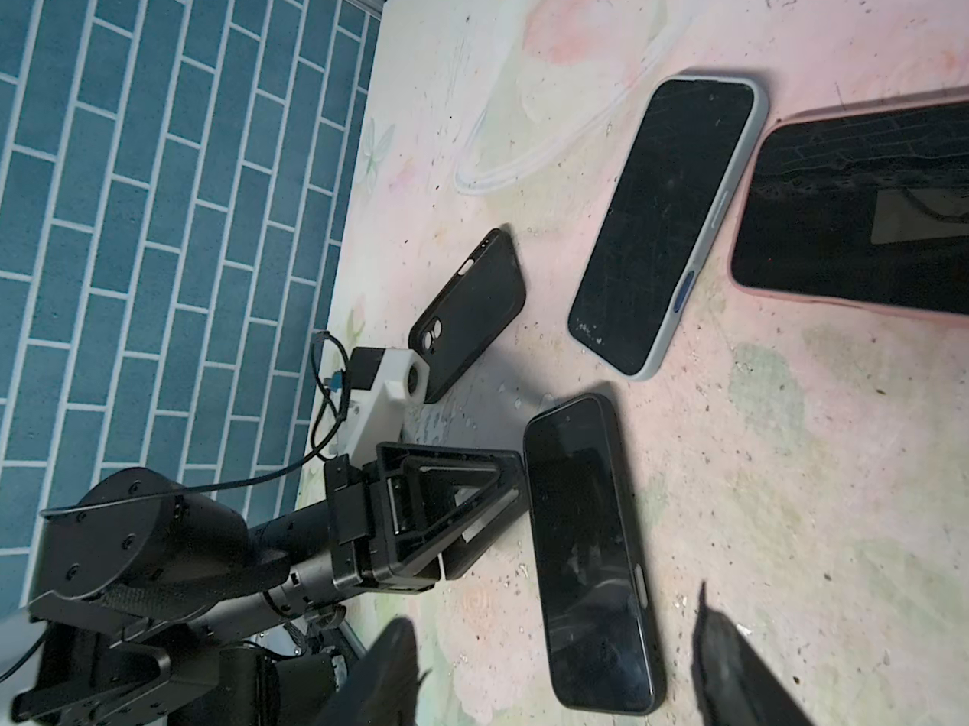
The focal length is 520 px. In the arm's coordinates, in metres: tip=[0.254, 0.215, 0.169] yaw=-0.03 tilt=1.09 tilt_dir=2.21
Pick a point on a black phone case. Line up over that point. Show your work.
Black phone case: pixel (605, 403)
Where the gripper would land: (865, 578)
Error right in the image ~ -0.115 m
Error up in the image ~ 0.079 m
Image right, in the arm's axes = (cos(yaw), sin(yaw)) = (cos(-0.03), sin(-0.03)) = (1.000, -0.030)
Image up, in the arm's axes = (-sin(yaw), cos(yaw)) = (0.030, 1.000)
Move = error right * image right + error up * image up = -0.115 * (1.000, -0.030) + 0.079 * (0.030, 1.000) = (-0.113, 0.082) m
Target = tip + move = (0.254, 0.215) + (-0.113, 0.082) = (0.141, 0.297) m
Length of the move = sqrt((-0.113)**2 + 0.082**2) = 0.140 m
Lined up before moving (within 0.02 m)? 0.140 >= 0.02, so no
